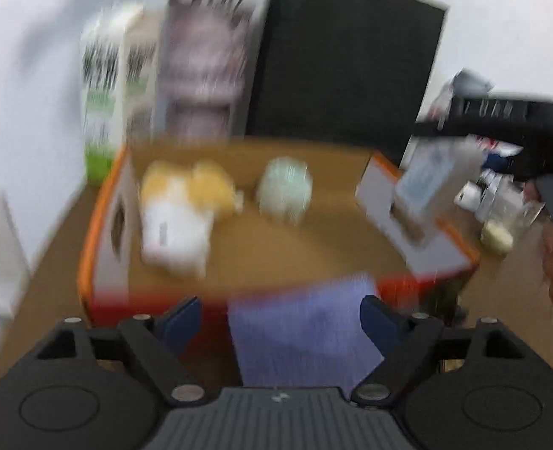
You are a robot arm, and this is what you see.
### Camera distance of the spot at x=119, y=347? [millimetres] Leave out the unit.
85

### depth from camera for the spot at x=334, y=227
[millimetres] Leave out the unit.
380

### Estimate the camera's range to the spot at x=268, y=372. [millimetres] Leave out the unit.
166

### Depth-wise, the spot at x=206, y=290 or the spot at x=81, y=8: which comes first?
spot at x=206, y=290

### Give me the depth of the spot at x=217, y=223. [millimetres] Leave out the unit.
343

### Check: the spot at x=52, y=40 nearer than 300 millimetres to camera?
No

